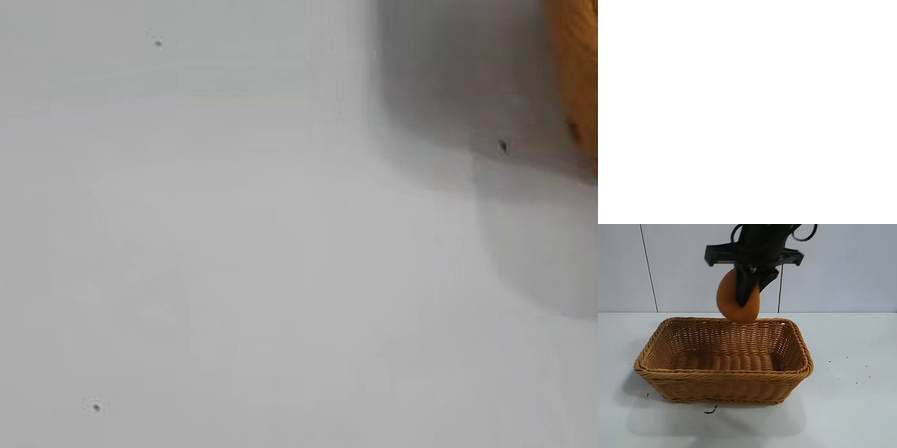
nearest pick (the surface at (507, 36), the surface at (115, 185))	the surface at (115, 185)
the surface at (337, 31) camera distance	44 cm
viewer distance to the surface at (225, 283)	37 cm
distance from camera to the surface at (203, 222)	38 cm
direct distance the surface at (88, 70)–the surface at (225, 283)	11 cm
